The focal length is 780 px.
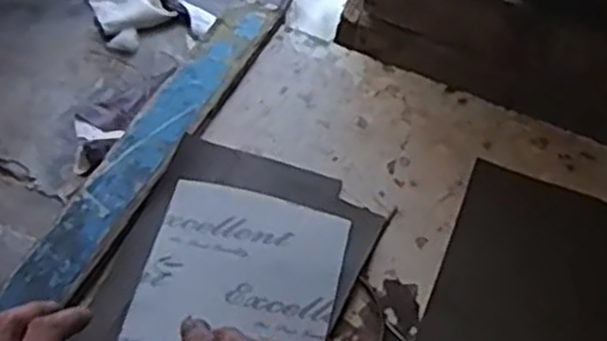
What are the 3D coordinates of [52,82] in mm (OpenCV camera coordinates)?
(-556, -192, 1740)

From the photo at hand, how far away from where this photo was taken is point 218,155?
2.118 ft

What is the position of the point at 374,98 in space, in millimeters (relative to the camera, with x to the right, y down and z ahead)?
(63, -62, 699)

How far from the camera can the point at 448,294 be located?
58.2 cm

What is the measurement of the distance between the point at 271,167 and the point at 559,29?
321 mm

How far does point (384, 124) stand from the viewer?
683 millimetres

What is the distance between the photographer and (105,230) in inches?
23.16

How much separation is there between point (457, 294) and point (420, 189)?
0.099m

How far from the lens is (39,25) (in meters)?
1.839

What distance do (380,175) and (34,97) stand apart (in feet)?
4.110

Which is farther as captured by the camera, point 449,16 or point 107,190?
point 449,16

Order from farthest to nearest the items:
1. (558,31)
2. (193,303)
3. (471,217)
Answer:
(558,31) > (471,217) > (193,303)

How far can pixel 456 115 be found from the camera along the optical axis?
27.27 inches

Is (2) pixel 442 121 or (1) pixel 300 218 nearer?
(1) pixel 300 218

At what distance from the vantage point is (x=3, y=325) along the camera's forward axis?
1.485 feet

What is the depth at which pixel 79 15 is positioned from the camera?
1.876m

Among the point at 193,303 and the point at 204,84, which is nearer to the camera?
the point at 193,303

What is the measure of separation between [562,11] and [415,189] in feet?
0.822

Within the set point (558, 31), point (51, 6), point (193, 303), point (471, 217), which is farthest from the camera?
point (51, 6)

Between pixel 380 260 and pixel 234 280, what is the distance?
0.114 m

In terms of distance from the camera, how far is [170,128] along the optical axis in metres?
0.655

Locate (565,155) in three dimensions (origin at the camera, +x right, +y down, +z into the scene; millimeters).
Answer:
(223, -12, 671)

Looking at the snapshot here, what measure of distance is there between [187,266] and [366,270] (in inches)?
5.32
